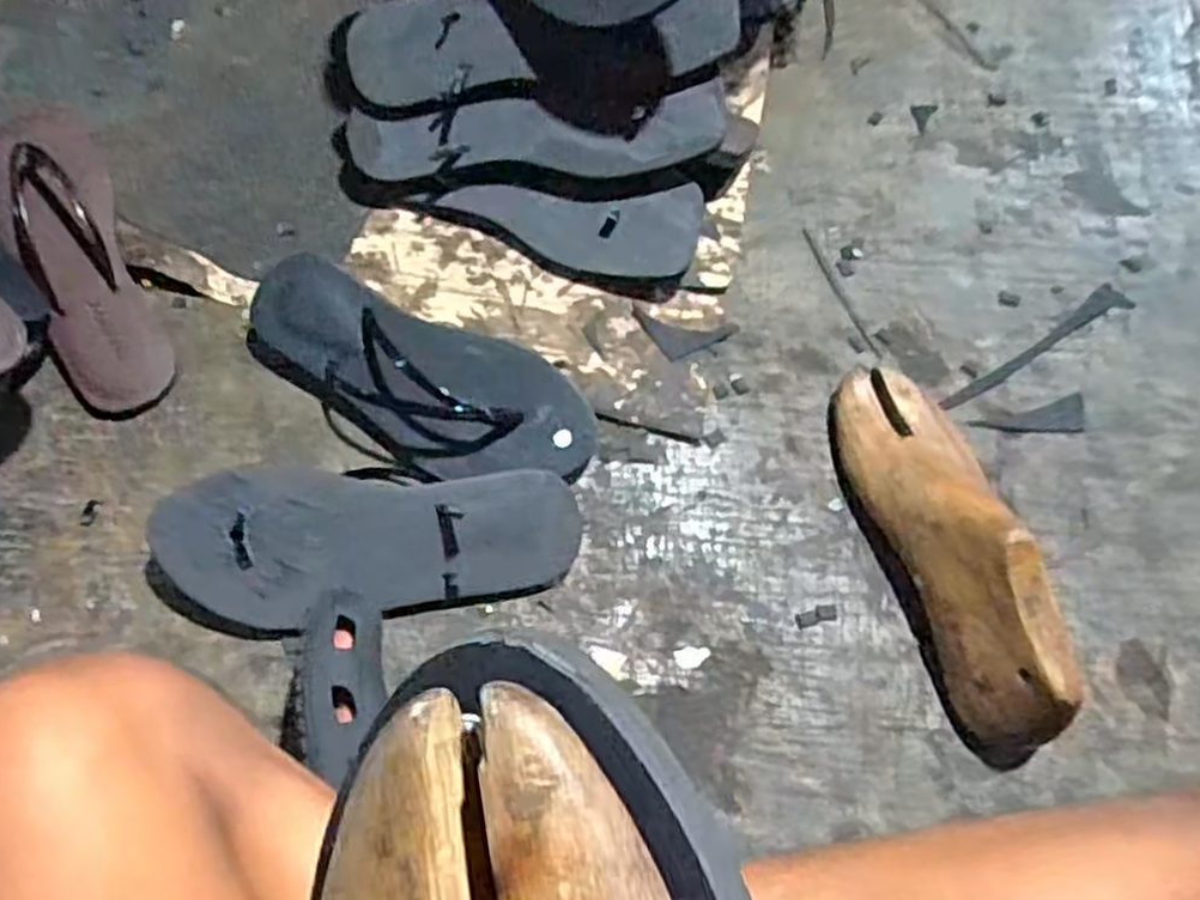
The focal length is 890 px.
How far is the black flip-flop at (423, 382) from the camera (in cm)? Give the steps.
Edge pixels: (250, 304), (594, 457)
True size: about 25.7 cm
Apparent size = sqrt((594 - 250)^2 + (457 - 304)^2) = 376 px
Depth = focal length * true size / apparent size = 890 * 25.7 / 376 = 60.8 cm
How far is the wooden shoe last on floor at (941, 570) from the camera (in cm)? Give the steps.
Edge pixels: (868, 368), (1047, 744)
True size: about 25.1 cm
Apparent size = sqrt((1047 - 868)^2 + (744 - 368)^2) = 416 px
Depth = focal length * true size / apparent size = 890 * 25.1 / 416 = 53.7 cm
